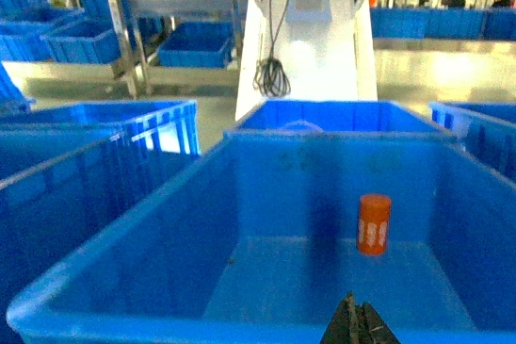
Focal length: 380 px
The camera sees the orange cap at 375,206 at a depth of 52.2 cm.
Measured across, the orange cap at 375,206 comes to 4.1 cm.
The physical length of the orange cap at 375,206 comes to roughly 8.8 cm.
